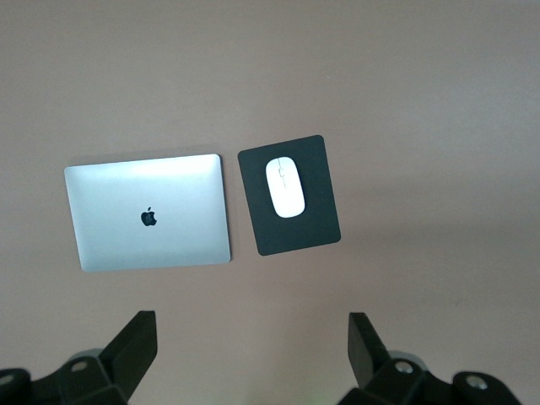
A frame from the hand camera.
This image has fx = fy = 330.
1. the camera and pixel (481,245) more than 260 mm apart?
yes
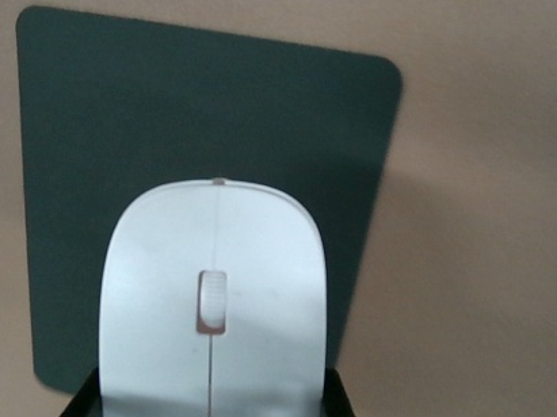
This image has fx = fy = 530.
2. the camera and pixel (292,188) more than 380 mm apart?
no
